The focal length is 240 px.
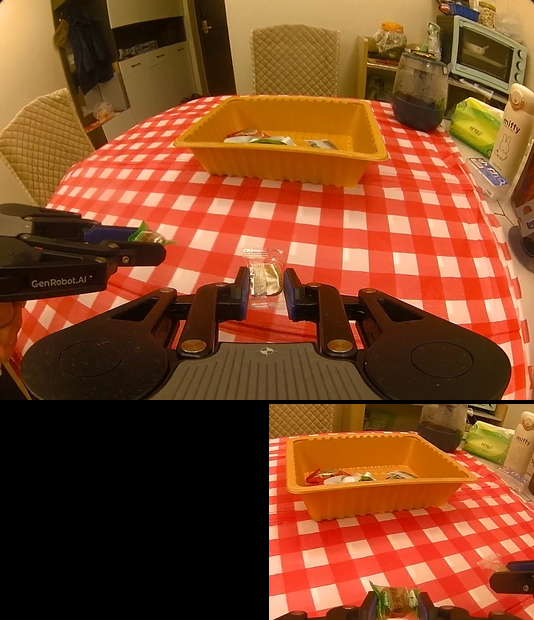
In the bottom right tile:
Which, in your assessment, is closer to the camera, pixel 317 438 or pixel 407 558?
pixel 407 558

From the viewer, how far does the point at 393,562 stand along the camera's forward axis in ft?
0.90

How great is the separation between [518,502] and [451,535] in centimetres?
22.9

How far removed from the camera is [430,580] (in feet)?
0.85

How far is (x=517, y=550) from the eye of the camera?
1.097ft

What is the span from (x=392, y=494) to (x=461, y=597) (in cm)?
16.1

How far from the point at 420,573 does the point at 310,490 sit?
0.516 feet

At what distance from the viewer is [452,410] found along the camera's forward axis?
571mm

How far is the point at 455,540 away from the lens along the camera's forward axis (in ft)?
1.08

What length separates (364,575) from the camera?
0.25m

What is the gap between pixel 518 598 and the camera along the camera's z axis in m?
0.26

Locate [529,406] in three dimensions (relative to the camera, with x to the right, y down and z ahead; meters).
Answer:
(0.745, -0.645, 1.141)

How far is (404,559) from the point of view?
0.28m

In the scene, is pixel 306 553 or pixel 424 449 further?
pixel 424 449

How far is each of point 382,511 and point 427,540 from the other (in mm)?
79

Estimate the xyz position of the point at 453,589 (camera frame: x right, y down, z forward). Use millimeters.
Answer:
(60, 87, 255)

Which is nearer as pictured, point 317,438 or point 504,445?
point 317,438

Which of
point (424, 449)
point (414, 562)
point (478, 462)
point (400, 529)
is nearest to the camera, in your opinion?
point (414, 562)

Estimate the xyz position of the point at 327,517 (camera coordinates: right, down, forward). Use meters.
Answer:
(-0.100, 0.007, 0.309)

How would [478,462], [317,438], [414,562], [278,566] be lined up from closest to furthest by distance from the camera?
1. [278,566]
2. [414,562]
3. [317,438]
4. [478,462]

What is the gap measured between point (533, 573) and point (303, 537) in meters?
0.26

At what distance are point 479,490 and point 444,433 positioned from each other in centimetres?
20.9

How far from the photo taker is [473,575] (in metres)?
0.28
